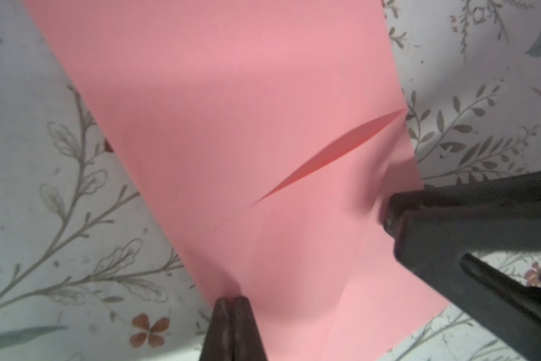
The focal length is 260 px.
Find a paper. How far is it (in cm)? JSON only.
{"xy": [221, 47], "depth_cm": 8.0}
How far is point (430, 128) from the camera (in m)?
0.10
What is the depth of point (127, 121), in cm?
7.9
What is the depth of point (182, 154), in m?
0.08
